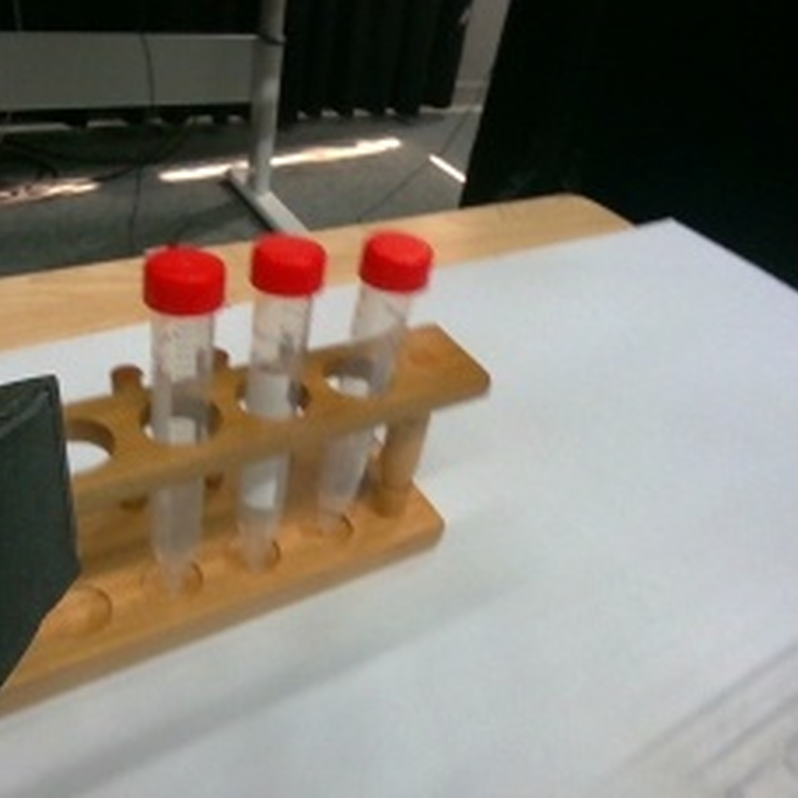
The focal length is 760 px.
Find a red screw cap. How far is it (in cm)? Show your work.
Pixel: (393, 253)
Edge pixels: (366, 254), (427, 270)
Apparent size = sqrt((427 - 366)^2 + (270 - 254)^2) = 63 px
Physical size ≈ 1.8 cm
Depth = focal length * physical size / apparent size = 760 * 1.8 / 63 = 21.7 cm
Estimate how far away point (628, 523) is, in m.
0.336
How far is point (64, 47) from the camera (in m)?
1.497
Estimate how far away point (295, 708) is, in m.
0.243
